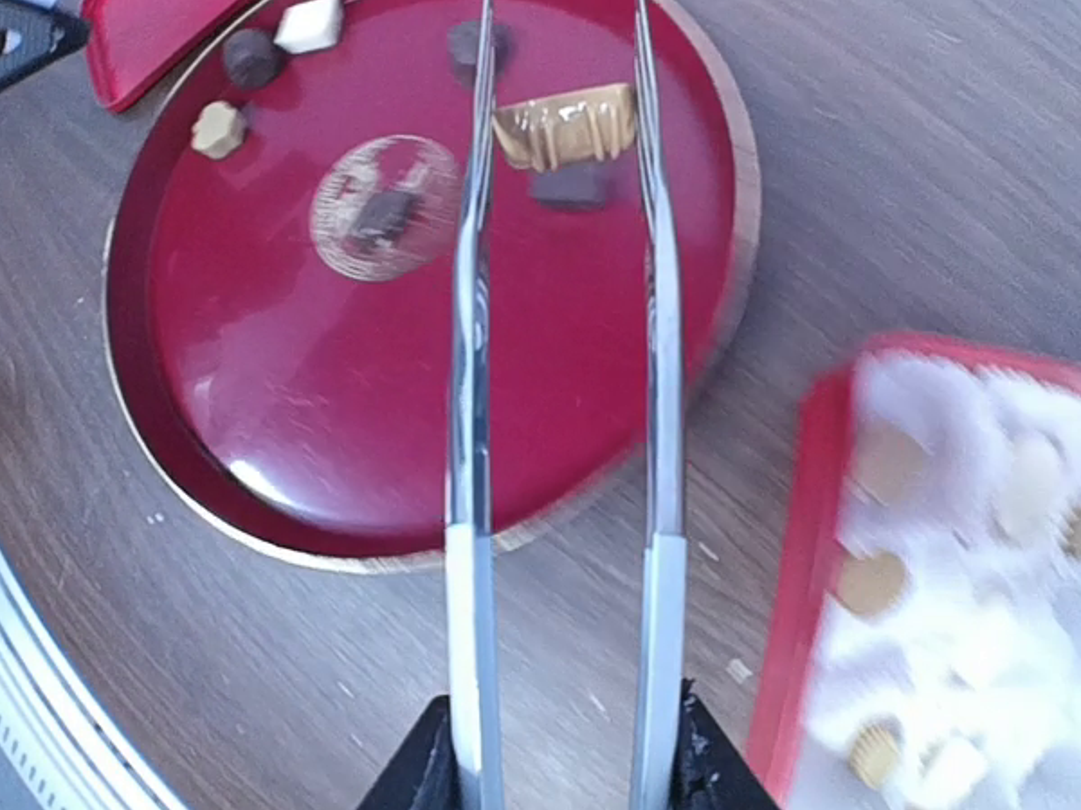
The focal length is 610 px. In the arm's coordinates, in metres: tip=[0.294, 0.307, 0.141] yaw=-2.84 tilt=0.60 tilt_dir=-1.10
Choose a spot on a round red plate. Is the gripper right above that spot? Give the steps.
Round red plate: at (281, 380)
Spot straight below the gripper: (607, 600)
Offset right in the picture ≈ -0.137 m
Offset up in the picture ≈ 0.089 m
Picture right, in the arm's axes = (cos(yaw), sin(yaw)) = (cos(-2.84), sin(-2.84)) = (-0.955, -0.297)
Picture up, in the arm's axes = (-sin(yaw), cos(yaw)) = (0.297, -0.955)
Move = offset right × picture right + offset up × picture up = -0.137 × (-0.955, -0.297) + 0.089 × (0.297, -0.955) = (0.157, -0.044) m
New position = tip + move = (0.294, 0.307) + (0.157, -0.044) = (0.451, 0.263) m
Length of the move = √(0.157² + (-0.044)²) = 0.163 m
Lined up (within 0.02 m)? 0.163 ≥ 0.02, so no
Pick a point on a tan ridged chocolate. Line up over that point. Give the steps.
Tan ridged chocolate: at (869, 587)
Spot straight below the gripper: (607, 600)
Offset right in the picture ≈ 0.095 m
Offset up in the picture ≈ 0.002 m
Picture right, in the arm's axes = (cos(yaw), sin(yaw)) = (cos(-2.84), sin(-2.84)) = (-0.955, -0.297)
Picture up, in the arm's axes = (-sin(yaw), cos(yaw)) = (0.297, -0.955)
Move = offset right × picture right + offset up × picture up = 0.095 × (-0.955, -0.297) + 0.002 × (0.297, -0.955) = (-0.090, -0.030) m
New position = tip + move = (0.294, 0.307) + (-0.090, -0.030) = (0.204, 0.277) m
Length of the move = √((-0.090)² + (-0.030)²) = 0.095 m
Lined up before the move (within 0.02 m)? 0.095 ≥ 0.02, so no
